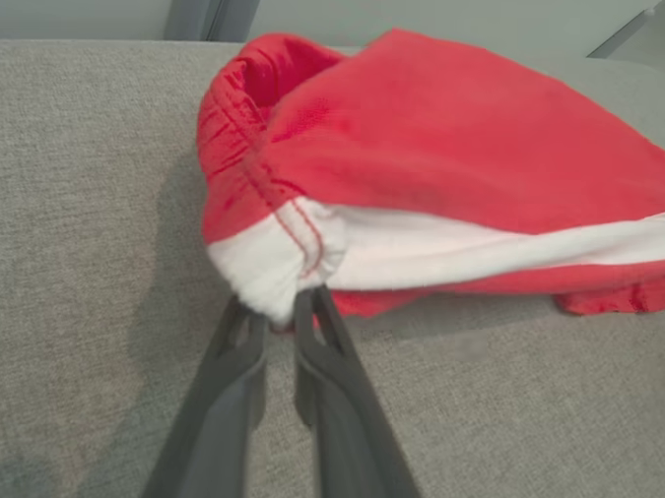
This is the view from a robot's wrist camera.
am i right that the surface at x=149, y=215 is further from camera than the surface at x=272, y=25
(yes/no)
No
What's the camera's distance to the surface at x=430, y=471?
0.172 m
Which is at a greater distance from the camera, the surface at x=166, y=222 or the surface at x=43, y=249?
The surface at x=166, y=222
